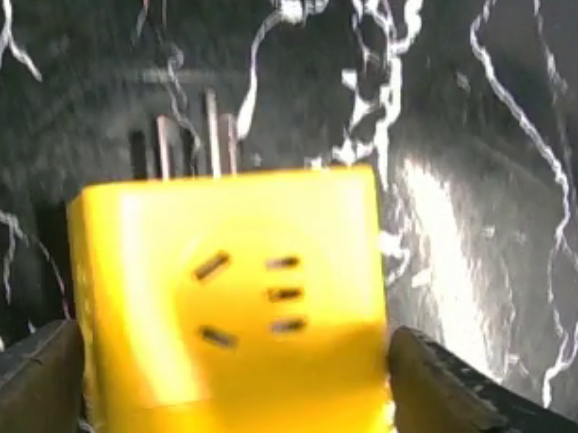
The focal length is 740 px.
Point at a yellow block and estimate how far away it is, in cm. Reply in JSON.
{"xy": [233, 305], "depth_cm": 14.5}
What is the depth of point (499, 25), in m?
0.22
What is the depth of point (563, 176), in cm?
23.2
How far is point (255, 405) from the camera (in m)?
0.15
